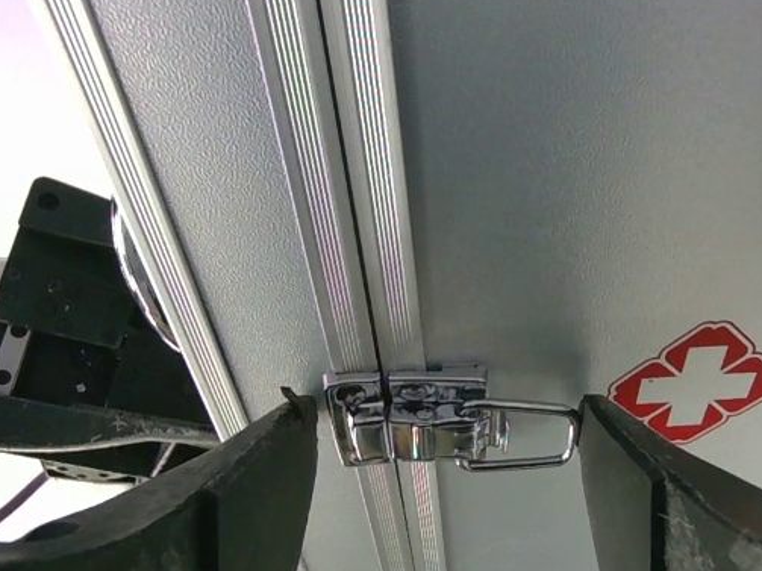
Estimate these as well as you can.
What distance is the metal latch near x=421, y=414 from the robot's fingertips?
0.8 centimetres.
